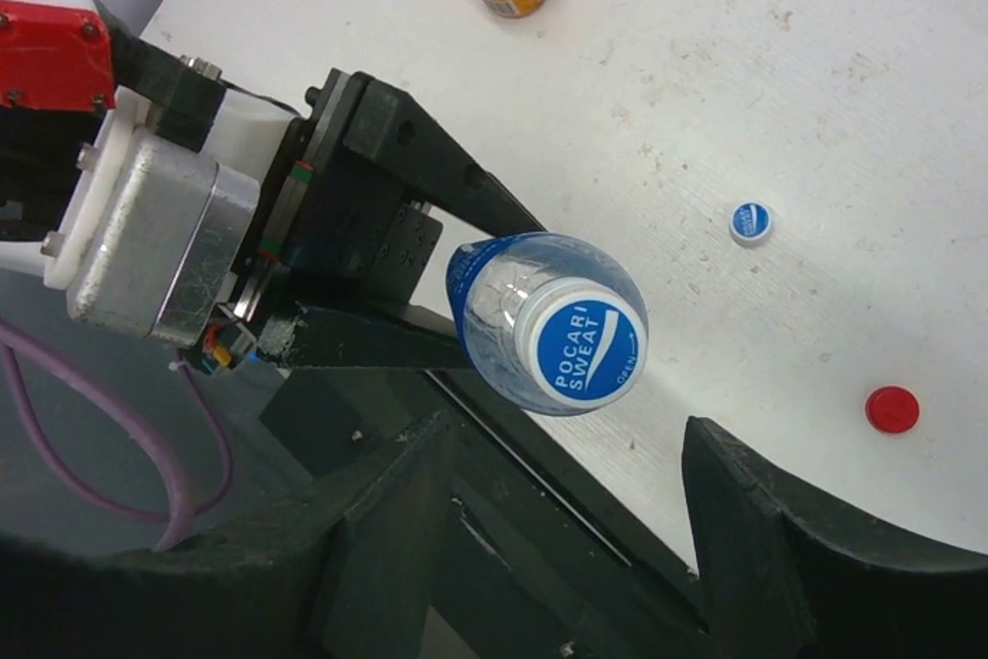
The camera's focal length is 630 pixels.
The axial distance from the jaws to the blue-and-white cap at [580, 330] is 1.4 cm.
